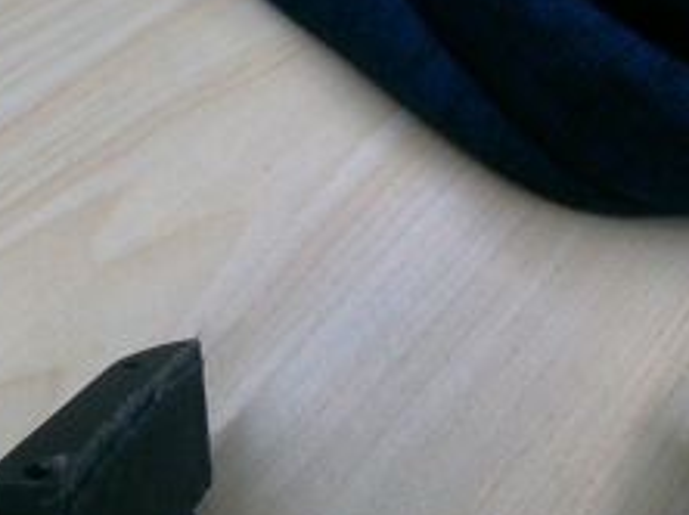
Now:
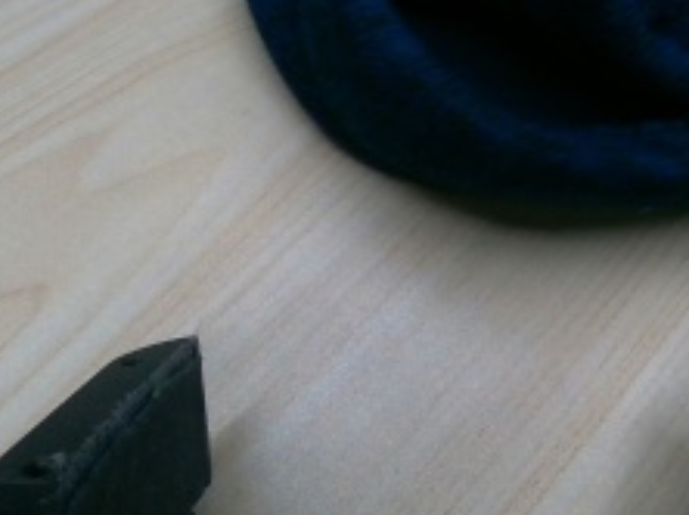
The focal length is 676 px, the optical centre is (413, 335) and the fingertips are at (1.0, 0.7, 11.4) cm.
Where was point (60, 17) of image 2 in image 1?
[65, 62]
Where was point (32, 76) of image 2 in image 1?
[38, 130]
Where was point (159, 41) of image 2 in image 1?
[172, 89]
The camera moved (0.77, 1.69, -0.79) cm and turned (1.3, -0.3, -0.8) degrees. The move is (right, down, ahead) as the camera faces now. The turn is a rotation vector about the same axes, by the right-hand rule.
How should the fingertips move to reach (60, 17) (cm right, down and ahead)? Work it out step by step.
Same point in image 1: (65, 62)
Lens distortion: small
Without the rotation = (65, 62) rotated by (-1.3, 0.3, 0.8) degrees = (76, 76)
Parallax in y = 76 - 17 = 59 px
Pixels from centre = 76 - 335 = -259 px
Depth = (focal length · move down - pixels from centre · move ahead) / parallax = (676 · 1.69 - (-259) · (-0.79)) / 59 = (1142.44 - 204.61) / 59 = 937.83 / 59 = 15.9 cm
Right of the camera = (x - centre x) · depth / focal length = (60 - 413) · 15.9 / 676 = -8.3 cm
Down from the camera = (y - centre y) · depth / focal length = (17 - 335) · 15.9 / 676 = -7.5 cm
Offset = (right, down, depth) - fingertips = (-8.3, -7.5, 15.9) - (1.0, 0.7, 11.4) = (-9.3, -8.2, 4.5) cm
Would closing now pinch that exact spot? no
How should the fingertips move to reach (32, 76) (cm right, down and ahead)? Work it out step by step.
Same point in image 1: (38, 130)
Lens distortion: small
Without the rotation = (38, 130) rotated by (-1.3, 0.3, 0.8) degrees = (48, 142)
Parallax in y = 142 - 76 = 66 px
Pixels from centre = 142 - 335 = -193 px
Depth = (focal length · move down - pixels from centre · move ahead) / parallax = (676 · 1.69 - (-193) · (-0.79)) / 66 = (1142.44 - 152.47) / 66 = 989.97 / 66 = 15.0 cm
Right of the camera = (x - centre x) · depth / focal length = (32 - 413) · 15.0 / 676 = -8.5 cm
Down from the camera = (y - centre y) · depth / focal length = (76 - 335) · 15.0 / 676 = -5.7 cm
Offset = (right, down, depth) - fingertips = (-8.5, -5.7, 15.0) - (1.0, 0.7, 11.4) = (-9.5, -6.4, 3.6) cm
Would closing now pinch that exact spot? no
